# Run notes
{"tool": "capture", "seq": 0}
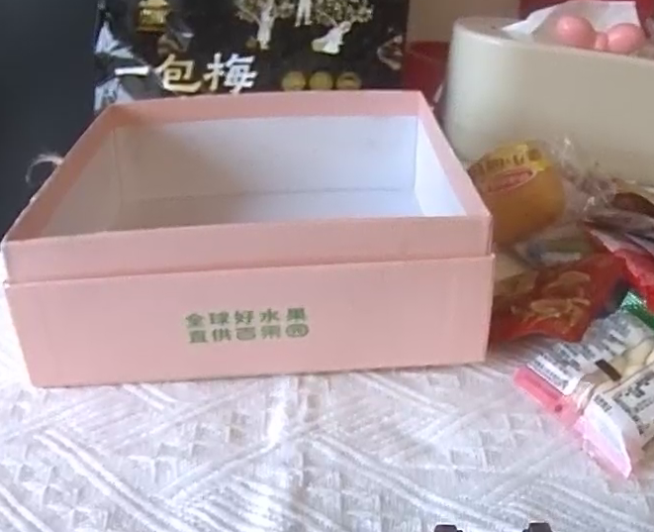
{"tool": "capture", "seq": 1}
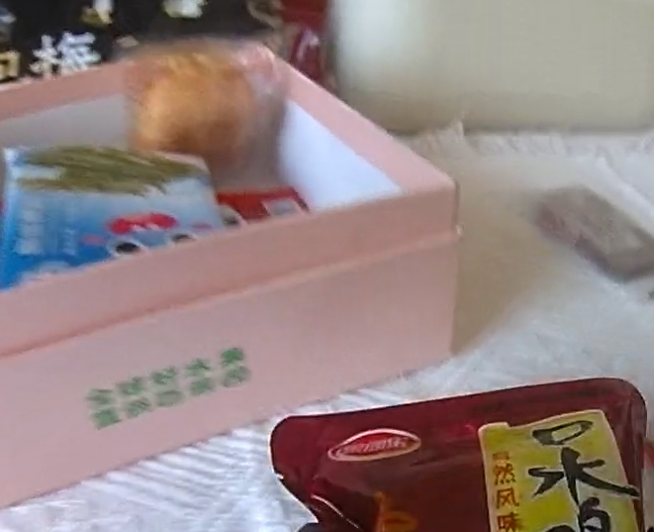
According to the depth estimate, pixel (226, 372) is 21.3 cm from the camera.
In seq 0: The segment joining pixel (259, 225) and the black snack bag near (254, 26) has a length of 29.1 cm.
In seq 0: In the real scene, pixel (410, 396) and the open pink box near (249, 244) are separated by 9.0 cm, point to point.
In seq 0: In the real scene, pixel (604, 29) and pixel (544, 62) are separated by 7.5 cm, point to point.
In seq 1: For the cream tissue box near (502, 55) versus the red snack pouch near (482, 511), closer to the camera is the red snack pouch.
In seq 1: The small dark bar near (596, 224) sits 33.7 cm from the camera.
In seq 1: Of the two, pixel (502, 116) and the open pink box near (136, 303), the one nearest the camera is the open pink box near (136, 303).
